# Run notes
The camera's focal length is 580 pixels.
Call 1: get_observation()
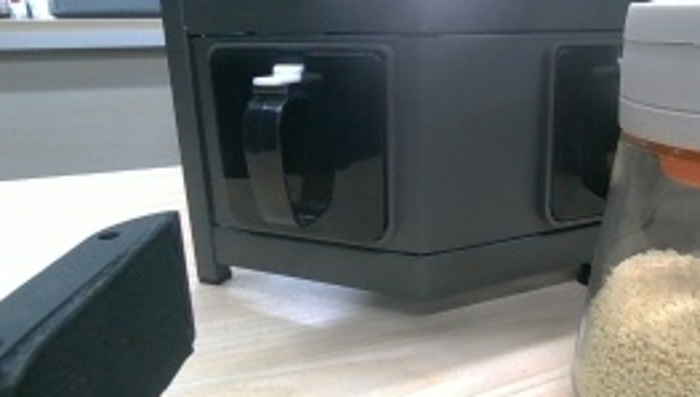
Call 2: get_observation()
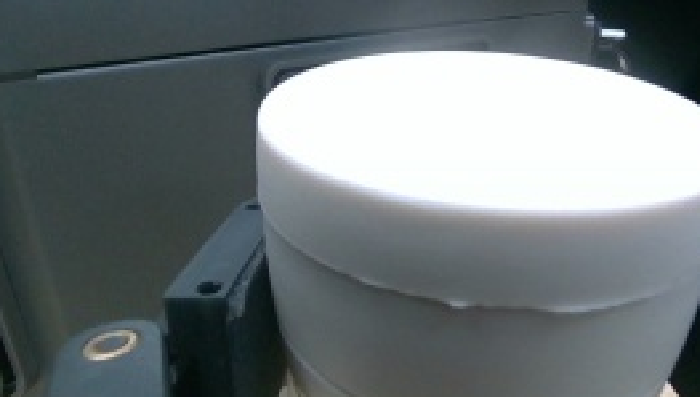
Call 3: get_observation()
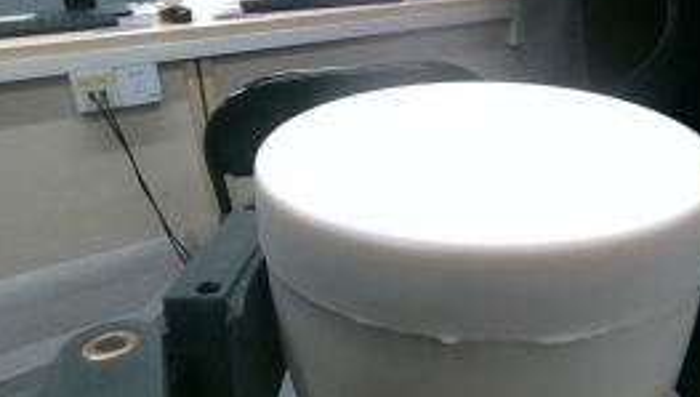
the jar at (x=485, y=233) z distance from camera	56mm.
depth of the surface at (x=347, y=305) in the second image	65mm.
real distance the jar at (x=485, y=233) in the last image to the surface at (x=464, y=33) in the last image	1769mm.
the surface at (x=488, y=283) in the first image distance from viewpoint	255mm.
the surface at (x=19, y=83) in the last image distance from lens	1302mm.
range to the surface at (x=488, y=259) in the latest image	55mm.
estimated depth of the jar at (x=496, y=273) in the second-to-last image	56mm.
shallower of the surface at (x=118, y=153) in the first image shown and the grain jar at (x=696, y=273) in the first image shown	The grain jar at (x=696, y=273) in the first image shown.
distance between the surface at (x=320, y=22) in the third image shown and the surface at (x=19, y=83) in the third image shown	695mm.
